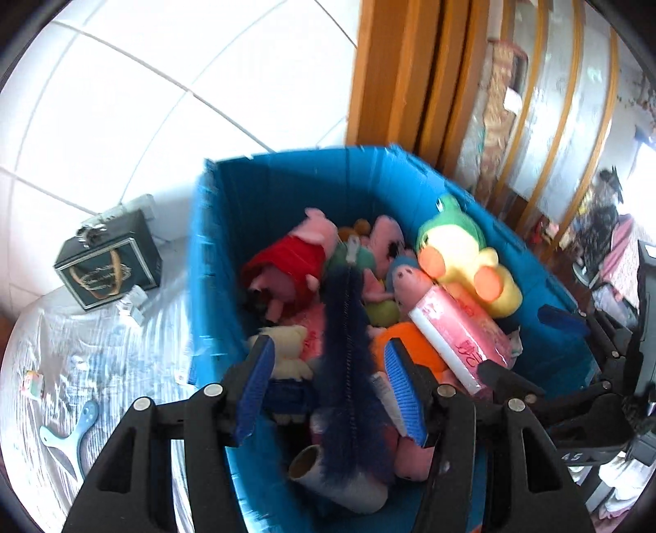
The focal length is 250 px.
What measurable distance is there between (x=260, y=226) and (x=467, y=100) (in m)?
0.595

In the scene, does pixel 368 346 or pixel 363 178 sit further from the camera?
pixel 363 178

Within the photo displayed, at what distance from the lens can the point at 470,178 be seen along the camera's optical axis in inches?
24.69

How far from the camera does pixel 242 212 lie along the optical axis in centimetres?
41.8

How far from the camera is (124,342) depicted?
0.390 meters

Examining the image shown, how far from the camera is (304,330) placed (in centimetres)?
28.2

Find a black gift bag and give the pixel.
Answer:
(109, 263)

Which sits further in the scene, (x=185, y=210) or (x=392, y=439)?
(x=185, y=210)

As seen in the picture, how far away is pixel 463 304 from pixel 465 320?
3.5 cm

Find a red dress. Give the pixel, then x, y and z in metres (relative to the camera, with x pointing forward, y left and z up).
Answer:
(295,263), at (0.312, 0.039, 0.016)

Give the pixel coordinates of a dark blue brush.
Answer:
[349, 349]

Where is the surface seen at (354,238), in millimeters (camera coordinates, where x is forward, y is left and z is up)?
(423, -45, 64)

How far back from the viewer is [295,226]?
47.2 cm

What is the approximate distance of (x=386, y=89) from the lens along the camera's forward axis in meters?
0.434

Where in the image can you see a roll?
(328, 480)

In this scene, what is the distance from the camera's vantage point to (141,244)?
0.418 metres

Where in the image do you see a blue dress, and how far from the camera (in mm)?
[292, 397], 220 mm

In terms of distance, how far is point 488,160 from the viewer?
57.0cm

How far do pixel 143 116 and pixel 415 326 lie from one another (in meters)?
0.637

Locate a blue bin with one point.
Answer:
(213, 263)

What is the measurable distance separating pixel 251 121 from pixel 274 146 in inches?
3.74

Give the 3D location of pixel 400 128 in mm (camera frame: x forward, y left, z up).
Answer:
(484, -165, 332)

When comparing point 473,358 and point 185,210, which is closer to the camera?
point 473,358
